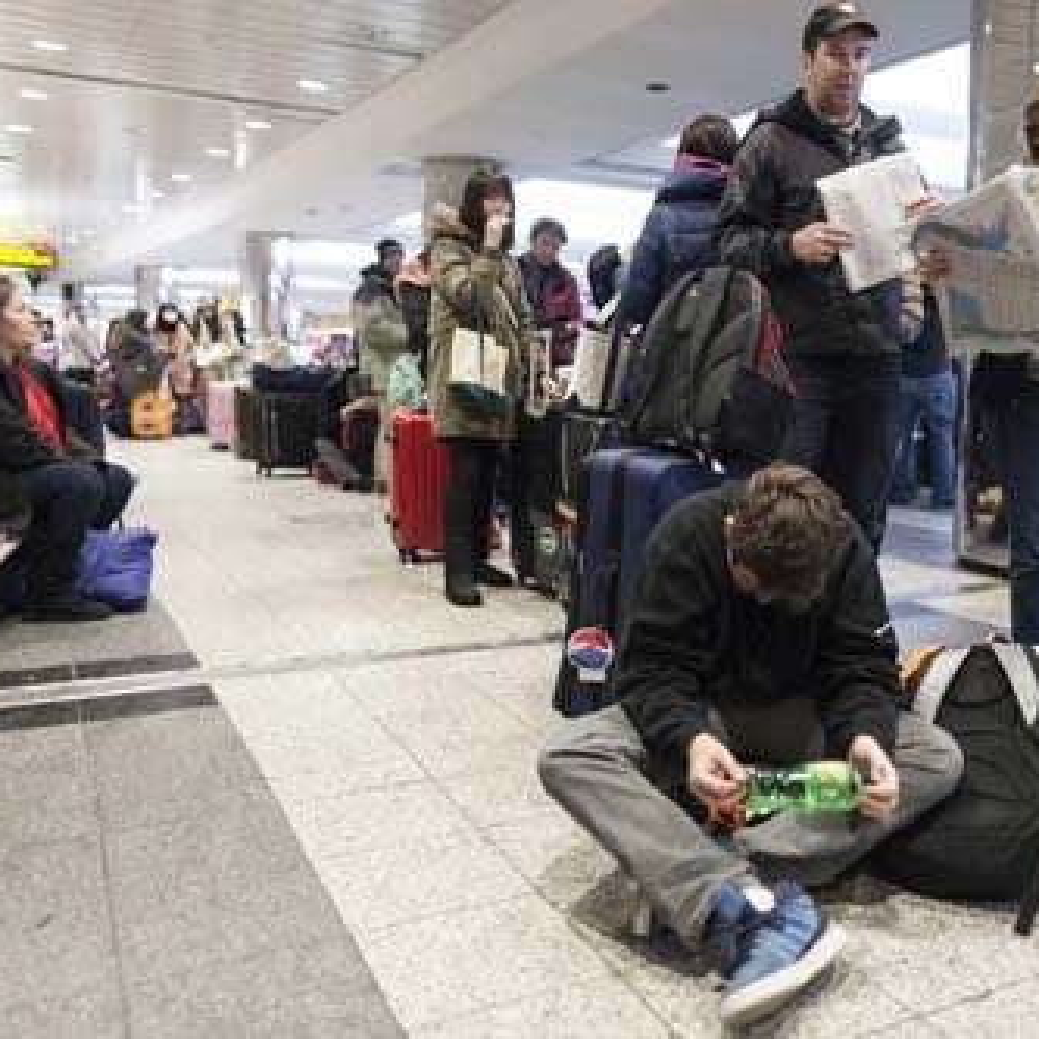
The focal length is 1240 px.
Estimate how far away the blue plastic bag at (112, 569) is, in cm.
450.0
